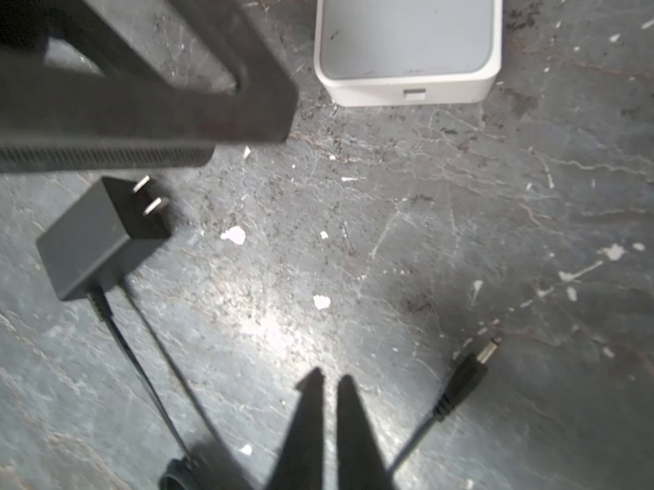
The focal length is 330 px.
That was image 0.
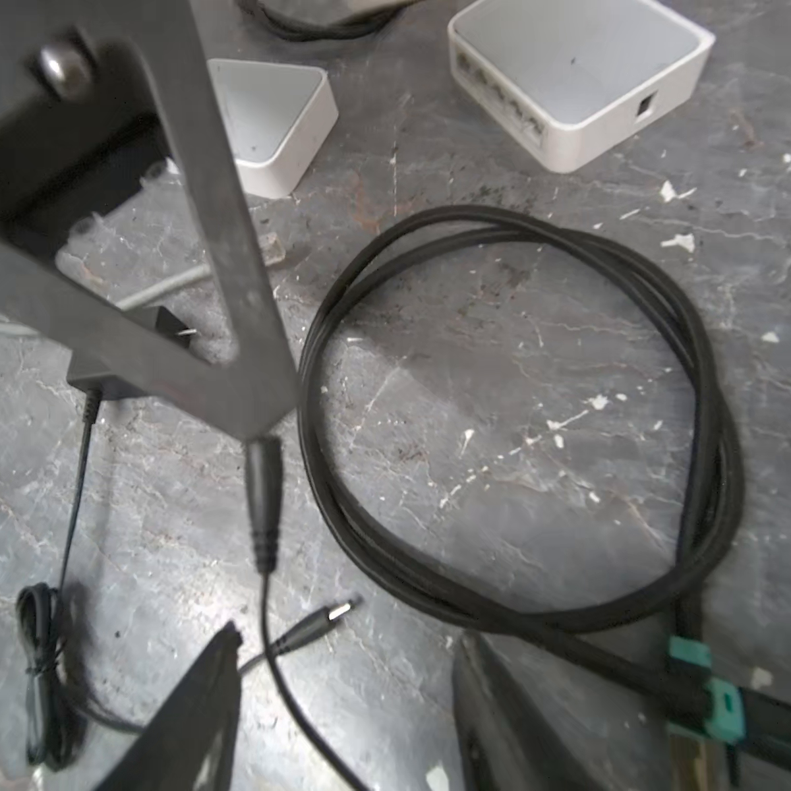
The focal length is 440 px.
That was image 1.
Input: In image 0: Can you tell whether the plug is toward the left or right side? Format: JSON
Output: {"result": "left"}
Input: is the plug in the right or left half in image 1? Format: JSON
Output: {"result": "left"}
